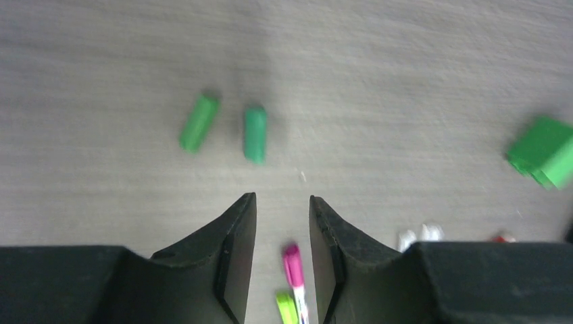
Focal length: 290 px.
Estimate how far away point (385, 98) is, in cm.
18.7
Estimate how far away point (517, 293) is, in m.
0.031
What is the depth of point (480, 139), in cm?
22.6
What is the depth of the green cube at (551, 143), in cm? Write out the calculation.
Real size ≈ 4.6 cm
Edges: (531, 177), (564, 122)
Size in pixels = √((564 − 531)² + (177 − 122)²) = 64 px
Distance = focal length × real size / size in pixels = 290 × 4.6 / 64 = 20.8 cm
